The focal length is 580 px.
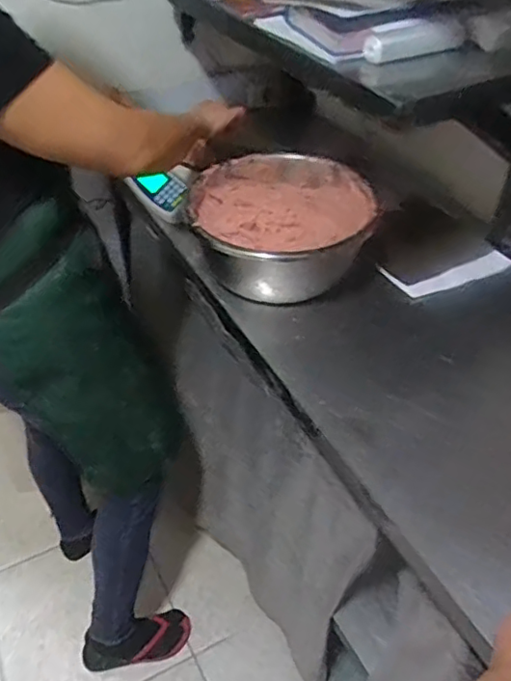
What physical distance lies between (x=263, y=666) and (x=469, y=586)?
2.828ft

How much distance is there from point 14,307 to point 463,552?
627 millimetres

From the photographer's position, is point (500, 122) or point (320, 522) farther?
point (320, 522)

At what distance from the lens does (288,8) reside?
3.038 feet

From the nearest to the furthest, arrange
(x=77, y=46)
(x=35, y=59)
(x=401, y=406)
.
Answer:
(x=35, y=59) → (x=401, y=406) → (x=77, y=46)

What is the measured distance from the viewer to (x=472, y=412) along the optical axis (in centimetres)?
74.7

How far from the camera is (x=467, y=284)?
35.58 inches

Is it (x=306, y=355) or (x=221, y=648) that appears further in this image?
(x=221, y=648)

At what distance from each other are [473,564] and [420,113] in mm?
524

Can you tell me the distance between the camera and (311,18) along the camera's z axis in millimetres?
861

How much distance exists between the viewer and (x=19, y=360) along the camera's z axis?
0.82 metres

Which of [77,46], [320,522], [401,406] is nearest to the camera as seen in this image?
[401,406]

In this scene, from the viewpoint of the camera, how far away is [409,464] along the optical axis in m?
0.69

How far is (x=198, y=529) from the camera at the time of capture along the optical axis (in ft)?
4.70

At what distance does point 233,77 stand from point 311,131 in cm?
21.9

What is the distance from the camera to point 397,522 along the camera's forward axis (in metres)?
0.63

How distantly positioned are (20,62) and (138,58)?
27.76 inches

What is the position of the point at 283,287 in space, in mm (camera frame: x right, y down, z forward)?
(38, -76, 851)

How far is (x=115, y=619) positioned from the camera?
1.20 meters

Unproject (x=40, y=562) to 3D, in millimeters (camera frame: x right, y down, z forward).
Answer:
(-562, 580, 1481)

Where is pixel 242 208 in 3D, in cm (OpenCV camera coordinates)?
(-2.3, -20.5, 91.3)

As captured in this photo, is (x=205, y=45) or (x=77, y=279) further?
(x=205, y=45)

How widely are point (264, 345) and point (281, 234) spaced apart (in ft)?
0.52
